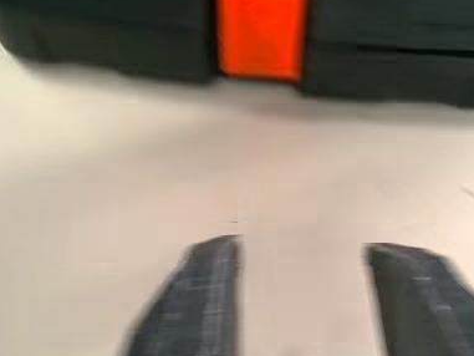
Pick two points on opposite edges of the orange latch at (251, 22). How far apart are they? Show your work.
True size ≈ 3.2 cm
Edges: (218, 20), (304, 26)
Size in pixels = √((304 − 218)² + (26 − 20)²) = 86 px
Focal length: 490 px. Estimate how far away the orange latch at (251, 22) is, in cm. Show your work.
Distance from the camera = focal length × true size / size in pixels = 490 × 3.2 / 86 = 18.2 cm
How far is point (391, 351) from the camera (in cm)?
8.9
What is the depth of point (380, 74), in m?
0.194
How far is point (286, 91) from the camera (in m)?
0.215
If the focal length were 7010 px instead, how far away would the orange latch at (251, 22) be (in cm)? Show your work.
Distance from the camera = focal length × true size / size in pixels = 7010 × 3.2 / 86 = 260.8 cm
